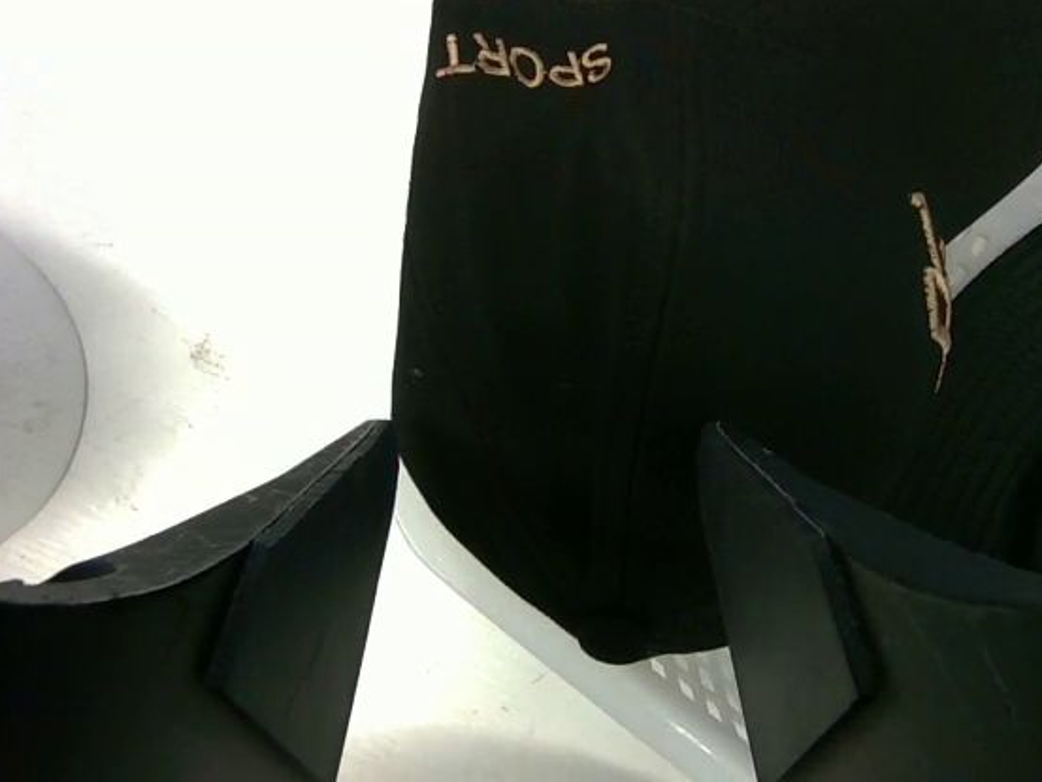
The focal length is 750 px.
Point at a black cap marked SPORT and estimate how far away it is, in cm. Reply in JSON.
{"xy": [694, 183], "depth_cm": 15.9}
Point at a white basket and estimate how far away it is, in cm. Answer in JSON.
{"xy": [677, 701], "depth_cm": 20.0}
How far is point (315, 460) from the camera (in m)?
0.12
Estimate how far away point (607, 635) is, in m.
0.16
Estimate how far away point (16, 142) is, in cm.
29.2
